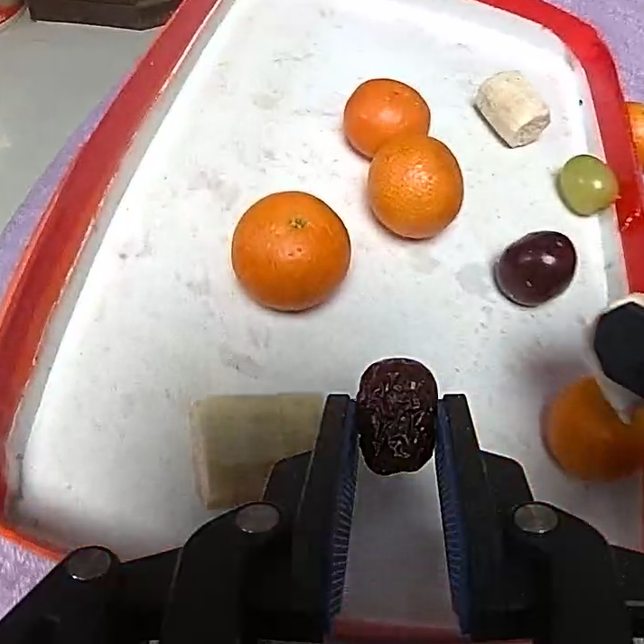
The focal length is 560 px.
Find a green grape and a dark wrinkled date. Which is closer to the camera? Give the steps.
Green grape: pixel (584, 181), depth ~ 22.5 cm
Dark wrinkled date: pixel (399, 388), depth ~ 12.0 cm
Comparison: 12.0 < 22.5
Answer: dark wrinkled date
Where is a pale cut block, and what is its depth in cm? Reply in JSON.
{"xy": [509, 103], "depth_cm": 23.1}
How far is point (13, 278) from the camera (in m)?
0.131
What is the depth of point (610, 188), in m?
0.226
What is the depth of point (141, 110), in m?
0.188
